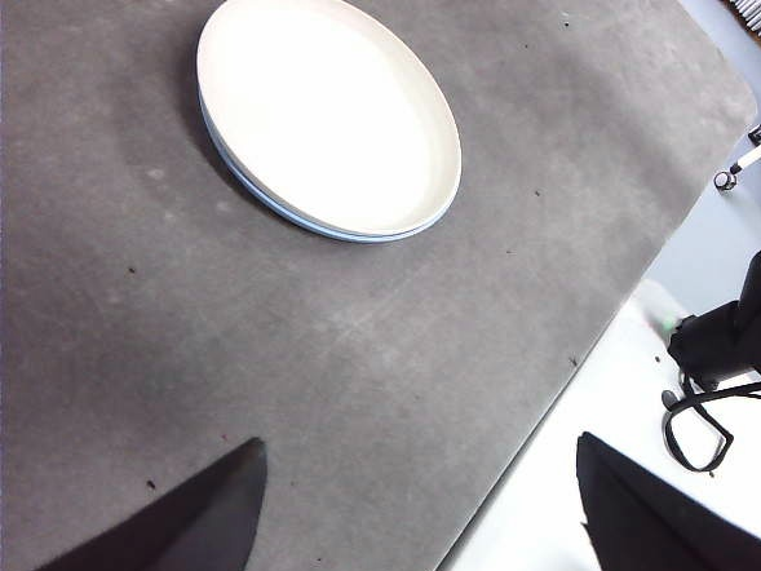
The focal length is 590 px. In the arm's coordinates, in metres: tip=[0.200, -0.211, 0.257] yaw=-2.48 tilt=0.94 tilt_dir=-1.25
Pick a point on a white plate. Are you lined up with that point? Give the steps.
White plate: pixel (323, 106)
Where the gripper would land if lowered vertically: (241, 565)
Offset right in the picture ≈ 0.012 m
Offset up in the picture ≈ 0.326 m
Picture right, in the arm's axes = (cos(yaw), sin(yaw)) = (cos(-2.48), sin(-2.48)) = (-0.789, -0.614)
Picture up, in the arm's axes = (-sin(yaw), cos(yaw)) = (0.614, -0.789)
Move = offset right × picture right + offset up × picture up = 0.012 × (-0.789, -0.614) + 0.326 × (0.614, -0.789) = (0.191, -0.265) m
Goal = tip + move = (0.200, -0.211) + (0.191, -0.265) = (0.391, -0.476) m
Length of the move = √(0.191² + (-0.265)²) = 0.327 m
Lined up (within 0.02 m)? 0.327 ≥ 0.02, so no
